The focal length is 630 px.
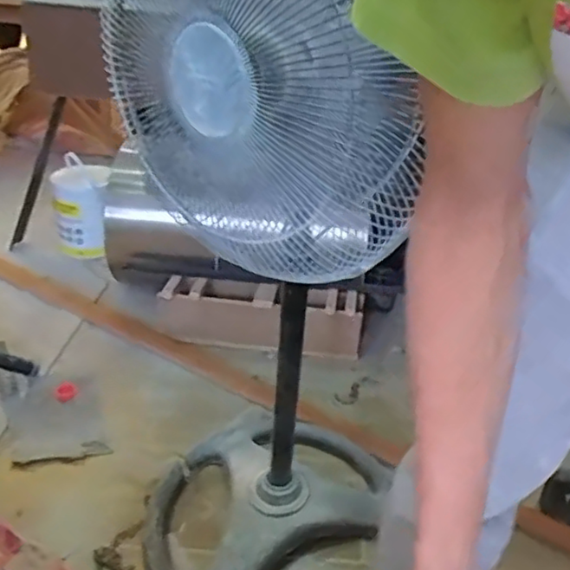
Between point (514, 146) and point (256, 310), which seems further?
point (256, 310)

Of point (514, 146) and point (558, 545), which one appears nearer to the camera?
point (514, 146)

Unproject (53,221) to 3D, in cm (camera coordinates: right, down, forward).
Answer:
(-61.0, -17.6, 175.3)

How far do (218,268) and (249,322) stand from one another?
0.151 metres

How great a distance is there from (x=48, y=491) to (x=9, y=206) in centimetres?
104.3

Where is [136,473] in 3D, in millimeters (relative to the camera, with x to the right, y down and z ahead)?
(-250, 320, 1157)

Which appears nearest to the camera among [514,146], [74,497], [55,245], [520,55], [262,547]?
[520,55]

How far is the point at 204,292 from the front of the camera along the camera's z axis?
55.65 inches

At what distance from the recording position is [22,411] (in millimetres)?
1269

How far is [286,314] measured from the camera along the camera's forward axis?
2.850 feet

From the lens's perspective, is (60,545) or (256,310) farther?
(256,310)

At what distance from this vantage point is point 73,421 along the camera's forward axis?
48.70 inches

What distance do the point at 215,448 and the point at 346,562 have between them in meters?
0.298

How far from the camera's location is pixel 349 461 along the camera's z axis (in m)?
1.185

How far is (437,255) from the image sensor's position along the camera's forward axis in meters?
0.368

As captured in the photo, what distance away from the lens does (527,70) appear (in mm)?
275

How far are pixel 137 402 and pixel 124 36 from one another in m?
0.813

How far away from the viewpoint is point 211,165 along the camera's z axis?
0.583 metres

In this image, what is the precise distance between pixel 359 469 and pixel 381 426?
13.3cm

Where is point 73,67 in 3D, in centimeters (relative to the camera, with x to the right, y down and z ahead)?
(-32.3, -33.7, 98.5)

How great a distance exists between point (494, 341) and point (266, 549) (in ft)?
2.257

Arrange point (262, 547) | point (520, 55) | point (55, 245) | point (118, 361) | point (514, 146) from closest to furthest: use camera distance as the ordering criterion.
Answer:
point (520, 55)
point (514, 146)
point (262, 547)
point (118, 361)
point (55, 245)

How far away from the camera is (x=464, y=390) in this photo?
387 mm
